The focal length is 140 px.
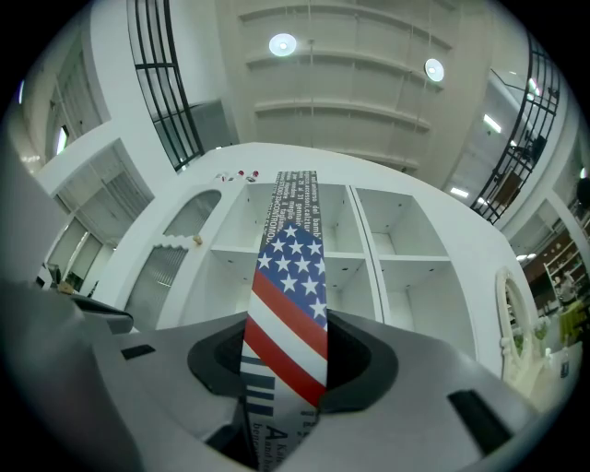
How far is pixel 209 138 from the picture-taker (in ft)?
7.866

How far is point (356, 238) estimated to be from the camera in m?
0.370

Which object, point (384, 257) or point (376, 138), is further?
point (376, 138)

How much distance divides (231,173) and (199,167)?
3.947 ft

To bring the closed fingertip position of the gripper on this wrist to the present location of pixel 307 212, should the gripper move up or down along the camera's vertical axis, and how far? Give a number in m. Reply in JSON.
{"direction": "up", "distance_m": 0.075}

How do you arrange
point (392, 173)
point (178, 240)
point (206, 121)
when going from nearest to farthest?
point (178, 240) < point (392, 173) < point (206, 121)

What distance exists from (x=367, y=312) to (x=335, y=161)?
4.635ft

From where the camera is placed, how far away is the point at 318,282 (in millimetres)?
88

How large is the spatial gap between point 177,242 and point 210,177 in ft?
3.592

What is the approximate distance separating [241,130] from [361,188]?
363.4cm

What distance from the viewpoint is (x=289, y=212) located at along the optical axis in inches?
4.56

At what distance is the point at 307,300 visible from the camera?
8.3 centimetres

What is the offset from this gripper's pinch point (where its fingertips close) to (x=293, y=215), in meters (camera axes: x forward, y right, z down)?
(0.008, 0.005, -0.072)

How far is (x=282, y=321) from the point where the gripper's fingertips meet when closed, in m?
0.030

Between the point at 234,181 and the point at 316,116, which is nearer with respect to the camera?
the point at 234,181

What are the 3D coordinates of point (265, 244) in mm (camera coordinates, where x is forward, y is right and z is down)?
(102, -23, 5)

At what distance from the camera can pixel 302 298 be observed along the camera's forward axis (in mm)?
83

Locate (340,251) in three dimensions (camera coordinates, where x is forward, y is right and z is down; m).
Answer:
(0.541, 0.179, 0.052)

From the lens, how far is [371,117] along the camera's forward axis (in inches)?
120.79

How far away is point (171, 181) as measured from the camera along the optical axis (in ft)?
3.766

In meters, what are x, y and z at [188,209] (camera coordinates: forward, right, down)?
(0.436, -0.401, -0.107)

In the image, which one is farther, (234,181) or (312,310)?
(234,181)

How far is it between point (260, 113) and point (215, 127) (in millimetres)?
1830

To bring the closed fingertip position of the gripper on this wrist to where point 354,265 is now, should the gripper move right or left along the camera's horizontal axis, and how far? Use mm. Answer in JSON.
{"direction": "right", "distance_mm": 154}

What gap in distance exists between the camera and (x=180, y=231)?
1.197 feet

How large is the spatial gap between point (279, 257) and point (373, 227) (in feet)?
2.163

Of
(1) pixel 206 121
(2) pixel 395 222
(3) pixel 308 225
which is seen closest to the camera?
(3) pixel 308 225
